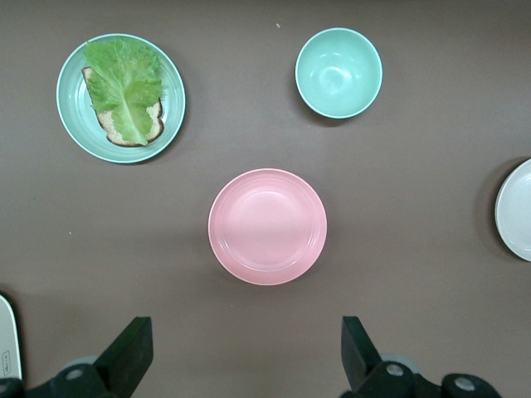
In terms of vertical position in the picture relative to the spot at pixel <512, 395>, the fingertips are further up.
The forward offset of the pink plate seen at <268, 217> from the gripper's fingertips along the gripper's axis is 39.5 cm.
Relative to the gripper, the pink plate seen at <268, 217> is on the right.
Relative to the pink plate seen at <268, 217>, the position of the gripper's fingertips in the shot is lower.
